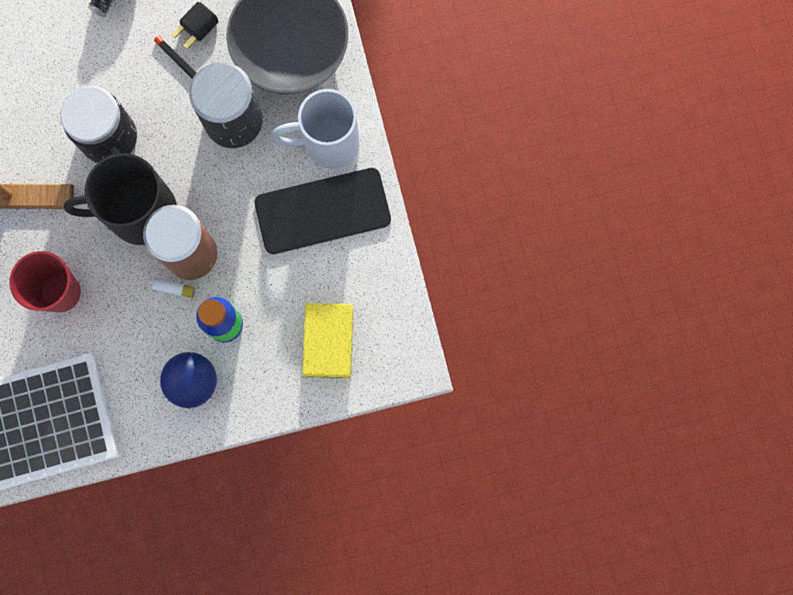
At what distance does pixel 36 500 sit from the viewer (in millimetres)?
2271

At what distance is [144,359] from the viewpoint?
1376 millimetres

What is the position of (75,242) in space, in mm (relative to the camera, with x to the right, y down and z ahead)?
(-398, -69, 1401)

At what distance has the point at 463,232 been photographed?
7.734 ft

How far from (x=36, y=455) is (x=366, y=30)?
4.524 feet

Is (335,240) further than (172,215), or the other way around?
(335,240)

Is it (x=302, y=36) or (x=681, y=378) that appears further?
(x=681, y=378)

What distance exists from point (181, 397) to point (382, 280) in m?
0.28

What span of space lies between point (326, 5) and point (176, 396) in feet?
1.71

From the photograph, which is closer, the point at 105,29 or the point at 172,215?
the point at 172,215

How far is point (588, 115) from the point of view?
2.40 meters

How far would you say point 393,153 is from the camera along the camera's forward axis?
238.7 cm

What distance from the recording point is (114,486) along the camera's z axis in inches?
89.57

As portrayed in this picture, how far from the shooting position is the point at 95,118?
1328 mm

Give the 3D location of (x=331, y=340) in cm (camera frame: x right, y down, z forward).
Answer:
(-7.8, 5.2, 135.3)

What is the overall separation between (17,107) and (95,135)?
0.17m

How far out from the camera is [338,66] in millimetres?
1381
